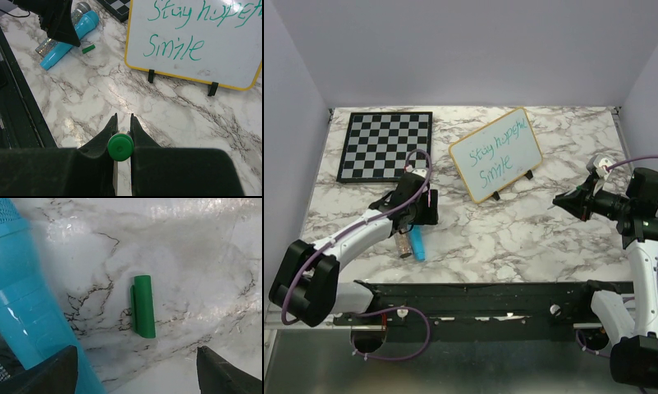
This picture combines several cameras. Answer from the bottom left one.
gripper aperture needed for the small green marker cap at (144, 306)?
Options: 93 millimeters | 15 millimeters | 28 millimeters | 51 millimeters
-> 15 millimeters
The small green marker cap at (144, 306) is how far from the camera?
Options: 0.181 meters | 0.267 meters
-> 0.181 meters
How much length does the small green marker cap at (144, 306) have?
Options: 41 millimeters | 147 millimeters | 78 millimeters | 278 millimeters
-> 41 millimeters
